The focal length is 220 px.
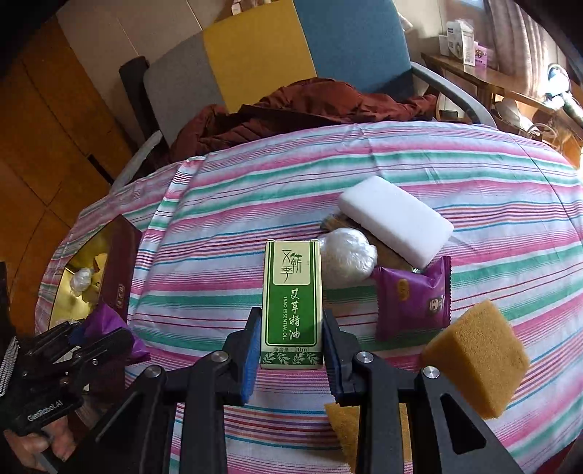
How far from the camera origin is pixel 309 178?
27.2 cm

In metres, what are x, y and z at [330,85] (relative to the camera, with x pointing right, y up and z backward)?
(0.086, 0.361, -0.371)

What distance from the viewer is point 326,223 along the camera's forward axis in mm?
210

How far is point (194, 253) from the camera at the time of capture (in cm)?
25.1

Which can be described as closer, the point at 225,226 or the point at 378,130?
the point at 225,226

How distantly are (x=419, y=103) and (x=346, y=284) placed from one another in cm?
48.3

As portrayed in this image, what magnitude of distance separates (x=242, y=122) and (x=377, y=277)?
18.92 inches

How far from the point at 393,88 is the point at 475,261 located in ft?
2.605

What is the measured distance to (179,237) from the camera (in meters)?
0.279

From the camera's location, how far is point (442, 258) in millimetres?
138

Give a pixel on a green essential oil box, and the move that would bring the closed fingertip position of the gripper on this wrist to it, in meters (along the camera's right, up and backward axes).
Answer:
(292, 299), offset (0.000, 0.014, 0.017)

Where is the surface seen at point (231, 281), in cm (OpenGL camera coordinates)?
(-5.9, -2.6, -22.1)

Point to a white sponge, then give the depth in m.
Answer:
[395,219], 0.166 m

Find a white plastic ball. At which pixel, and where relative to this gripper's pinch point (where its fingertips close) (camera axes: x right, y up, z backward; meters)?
(346, 257), offset (0.041, 0.035, -0.034)

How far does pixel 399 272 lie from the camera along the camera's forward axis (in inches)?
5.58

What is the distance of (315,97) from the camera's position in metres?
0.385

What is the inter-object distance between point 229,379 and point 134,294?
27.6 cm

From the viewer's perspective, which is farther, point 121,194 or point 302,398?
point 121,194

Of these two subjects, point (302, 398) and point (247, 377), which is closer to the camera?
point (247, 377)

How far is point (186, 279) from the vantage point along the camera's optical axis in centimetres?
23.8
